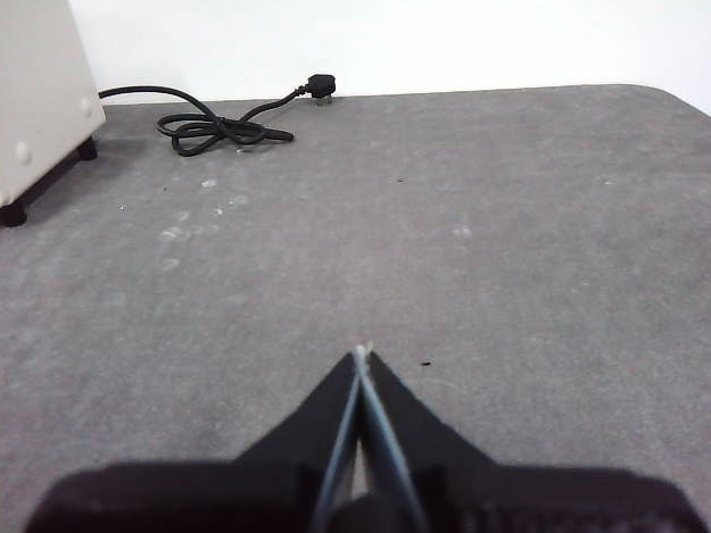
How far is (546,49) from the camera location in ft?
2.261

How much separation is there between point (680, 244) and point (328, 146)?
0.354 m

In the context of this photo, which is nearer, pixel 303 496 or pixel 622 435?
pixel 303 496

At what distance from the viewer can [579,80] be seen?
2.340 feet

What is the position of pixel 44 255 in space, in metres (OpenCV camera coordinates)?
(-0.238, -0.009, 0.398)

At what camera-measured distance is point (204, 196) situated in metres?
0.477

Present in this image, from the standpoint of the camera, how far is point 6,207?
429 millimetres

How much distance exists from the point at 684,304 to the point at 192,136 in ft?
1.605

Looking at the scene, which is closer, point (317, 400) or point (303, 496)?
point (303, 496)

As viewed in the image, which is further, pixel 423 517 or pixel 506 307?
pixel 506 307

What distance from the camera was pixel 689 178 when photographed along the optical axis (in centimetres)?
46.7

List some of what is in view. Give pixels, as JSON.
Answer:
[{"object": "cord", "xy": [218, 124]}]

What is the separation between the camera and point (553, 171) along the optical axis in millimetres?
493

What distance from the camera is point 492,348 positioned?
0.973 ft

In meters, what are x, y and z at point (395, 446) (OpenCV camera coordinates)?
(0.006, 0.029, 0.083)

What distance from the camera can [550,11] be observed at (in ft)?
2.171

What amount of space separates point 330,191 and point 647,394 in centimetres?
30.7

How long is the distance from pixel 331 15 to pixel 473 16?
7.25 inches
